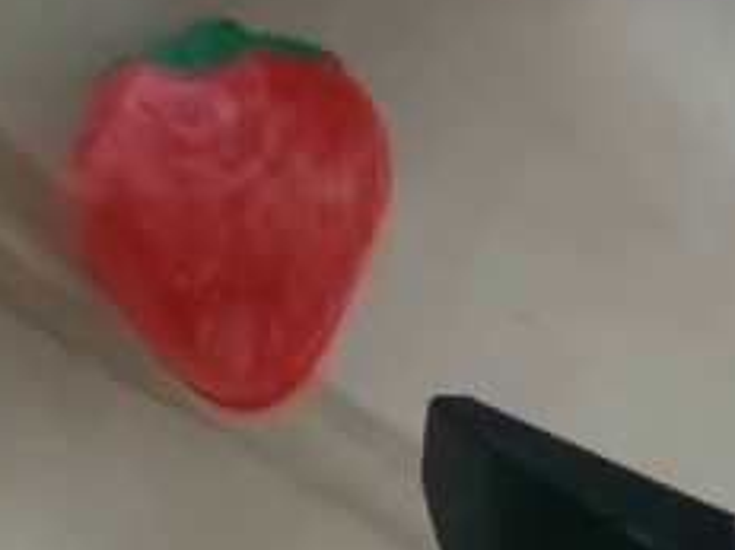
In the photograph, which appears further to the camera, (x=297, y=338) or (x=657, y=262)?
(x=657, y=262)

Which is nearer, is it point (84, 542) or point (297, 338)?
point (297, 338)

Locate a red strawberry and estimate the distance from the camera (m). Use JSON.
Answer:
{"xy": [230, 249], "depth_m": 0.130}

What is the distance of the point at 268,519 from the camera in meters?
0.172

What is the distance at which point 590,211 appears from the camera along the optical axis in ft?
0.616

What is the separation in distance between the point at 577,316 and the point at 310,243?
70mm

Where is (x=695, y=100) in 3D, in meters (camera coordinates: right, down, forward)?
(0.053, -0.030, 0.193)

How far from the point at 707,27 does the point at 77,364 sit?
12.0cm

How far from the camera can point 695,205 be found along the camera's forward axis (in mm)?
196

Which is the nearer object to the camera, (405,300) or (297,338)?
(297,338)

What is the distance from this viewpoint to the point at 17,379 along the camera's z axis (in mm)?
153

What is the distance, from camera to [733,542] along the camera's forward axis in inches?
3.23

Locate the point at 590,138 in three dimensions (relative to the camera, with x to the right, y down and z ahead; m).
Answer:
(0.035, -0.023, 0.186)

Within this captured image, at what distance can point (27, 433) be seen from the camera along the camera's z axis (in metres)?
0.155

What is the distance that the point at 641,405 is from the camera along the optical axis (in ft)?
0.644

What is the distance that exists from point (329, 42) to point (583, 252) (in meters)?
0.057

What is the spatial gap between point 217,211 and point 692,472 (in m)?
0.113

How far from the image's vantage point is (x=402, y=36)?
171mm
